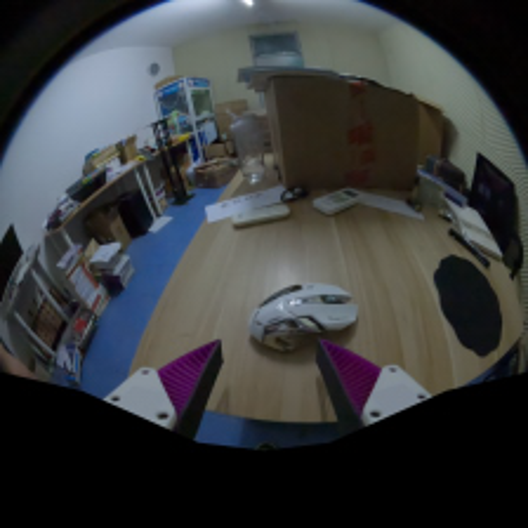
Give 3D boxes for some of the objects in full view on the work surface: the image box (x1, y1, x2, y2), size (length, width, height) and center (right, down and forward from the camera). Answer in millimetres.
- white computer mouse: [250, 283, 358, 351], [124, 60, 40], [46, 59, 226] mm

